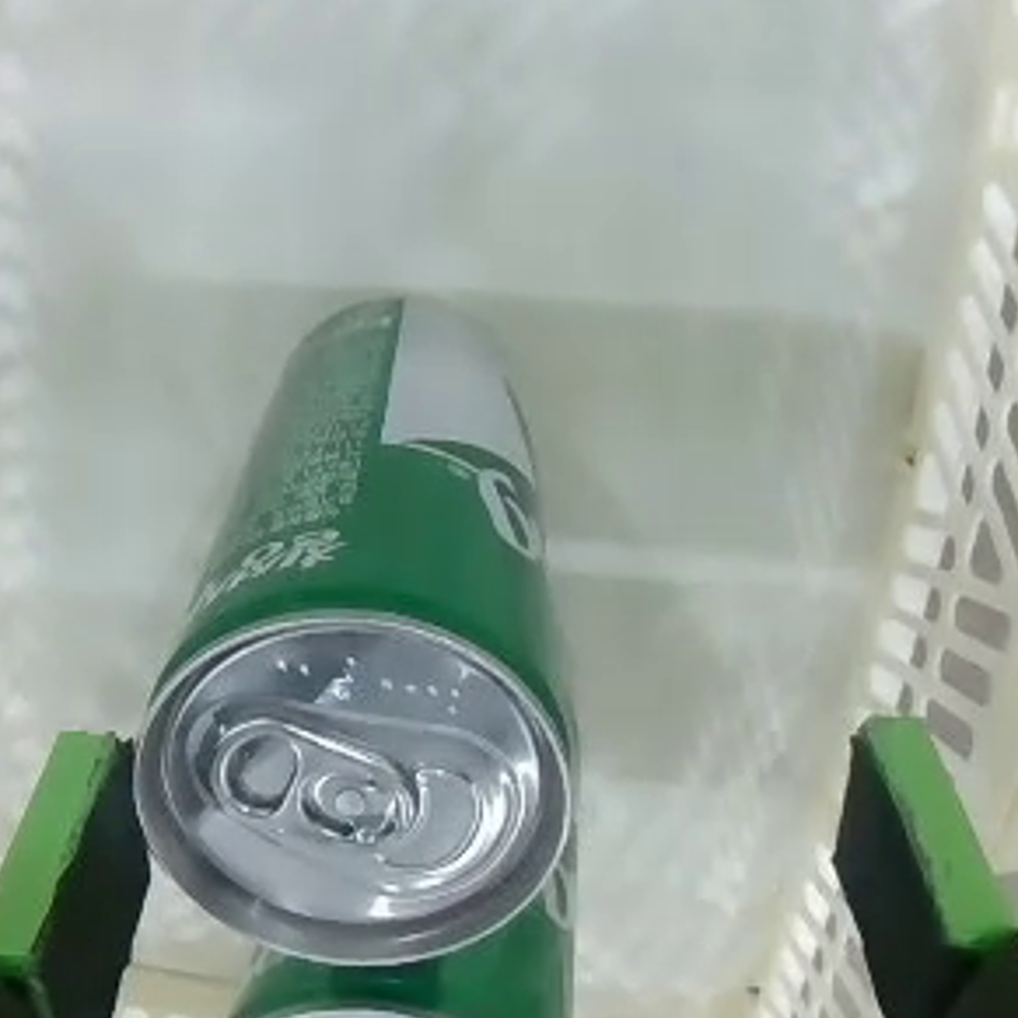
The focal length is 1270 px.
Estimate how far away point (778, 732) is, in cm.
28.6
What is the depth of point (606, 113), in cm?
24.2
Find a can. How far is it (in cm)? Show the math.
Pixel: (358, 725)
Opposite edges: (187, 629), (550, 629)
Size in the image = 550 - 187 = 363 px
True size ≈ 4.4 cm
Distance from the camera = focal length × true size / size in the image = 1270 × 4.4 / 363 = 15.4 cm
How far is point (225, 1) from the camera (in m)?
0.24
